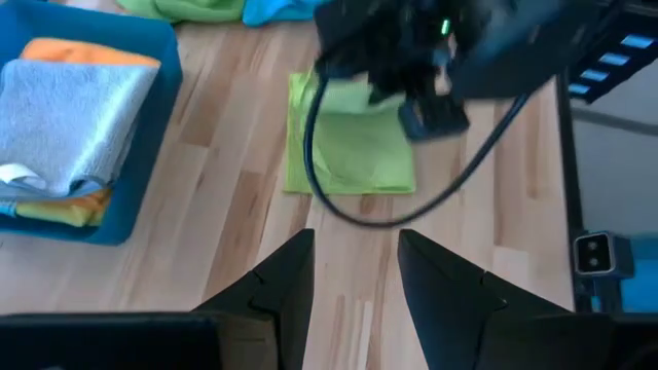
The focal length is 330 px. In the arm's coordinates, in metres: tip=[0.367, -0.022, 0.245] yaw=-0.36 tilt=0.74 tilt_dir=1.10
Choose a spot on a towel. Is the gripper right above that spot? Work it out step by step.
Towel: at (355, 154)
Where the gripper would land: (318, 300)
Offset right in the image ≈ 0.044 m
Offset up in the image ≈ 0.169 m
Image right, in the arm's axes = (cos(yaw), sin(yaw)) = (cos(-0.36), sin(-0.36)) = (0.936, -0.352)
Image up, in the arm's axes = (-sin(yaw), cos(yaw)) = (0.352, 0.936)
Move = offset right × image right + offset up × image up = 0.044 × (0.936, -0.352) + 0.169 × (0.352, 0.936) = (0.101, 0.143) m
New position = tip + move = (0.367, -0.022) + (0.101, 0.143) = (0.468, 0.121) m
Distance to move = √(0.101² + 0.143²) = 0.175 m
Lined up (within 0.02 m)? 0.175 ≥ 0.02, so no
